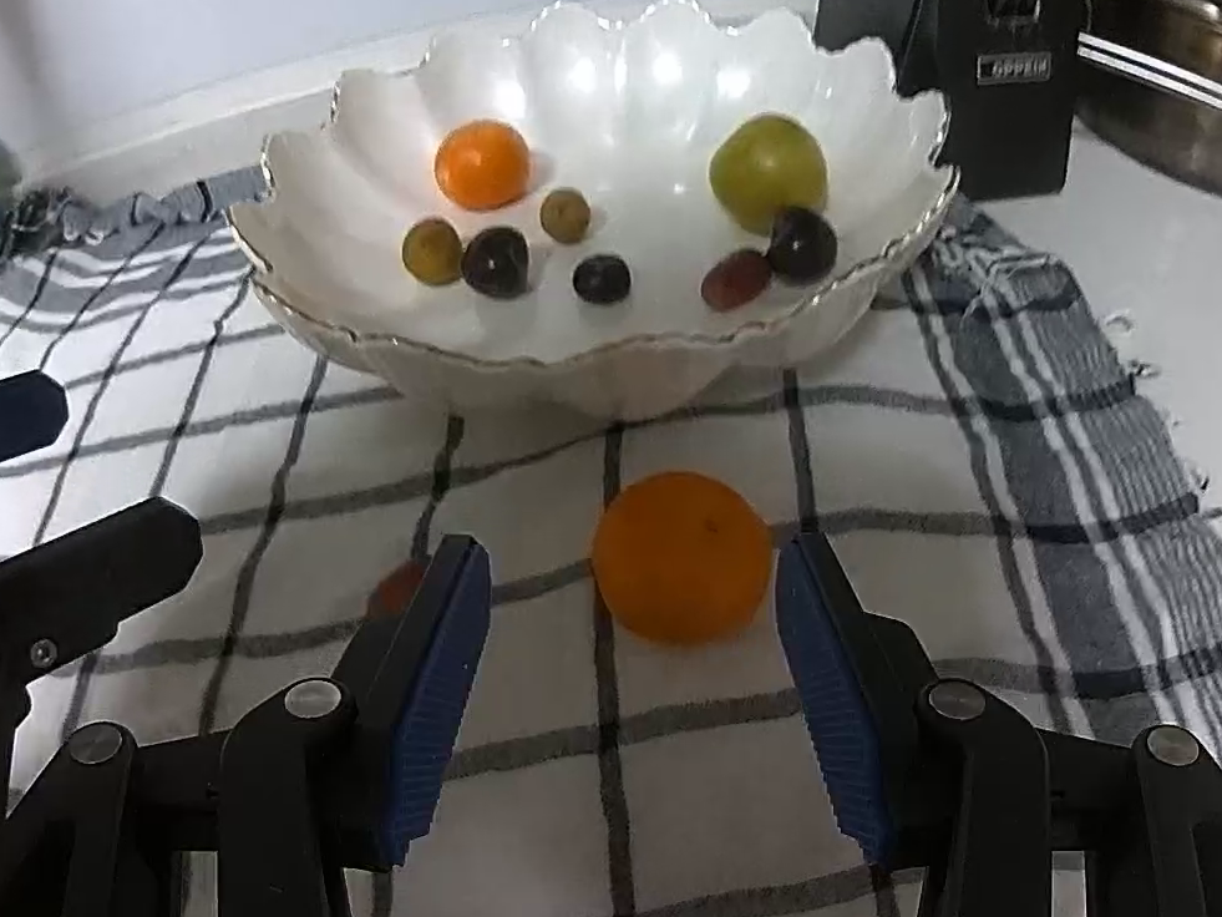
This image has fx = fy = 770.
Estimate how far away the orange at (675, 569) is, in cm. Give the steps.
True span ≈ 4.4 cm
Endpoints: (642, 636), (719, 482)
Span in the image = √((719 - 642)² + (636 - 482)²) = 172 px
Distance = focal length × true span / span in the image = 770 × 4.4 / 172 = 19.7 cm
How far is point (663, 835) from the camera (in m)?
0.157
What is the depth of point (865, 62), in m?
0.320
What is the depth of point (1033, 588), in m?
0.193
